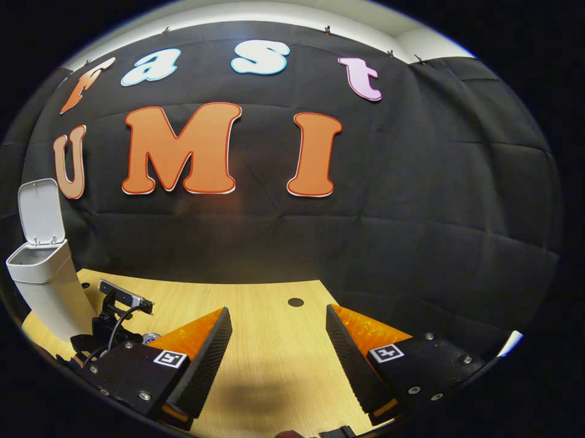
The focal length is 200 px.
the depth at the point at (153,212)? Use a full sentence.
From the lens, the point at (153,212) is about 0.48 m away.

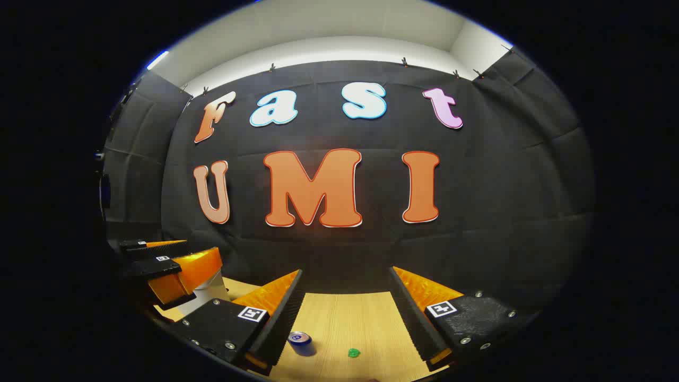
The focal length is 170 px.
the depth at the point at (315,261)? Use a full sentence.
From the lens, the point at (315,261) is about 0.60 m away.

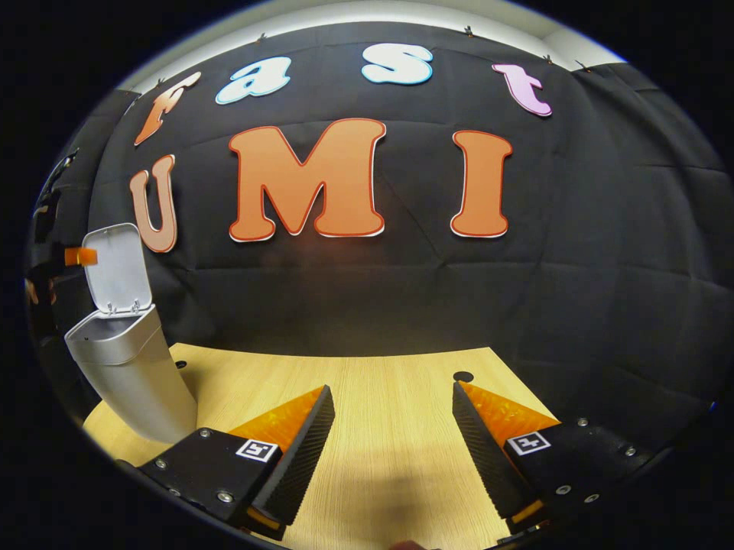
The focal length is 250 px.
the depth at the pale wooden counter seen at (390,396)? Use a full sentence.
From the lens, the pale wooden counter seen at (390,396) is about 0.49 m away.

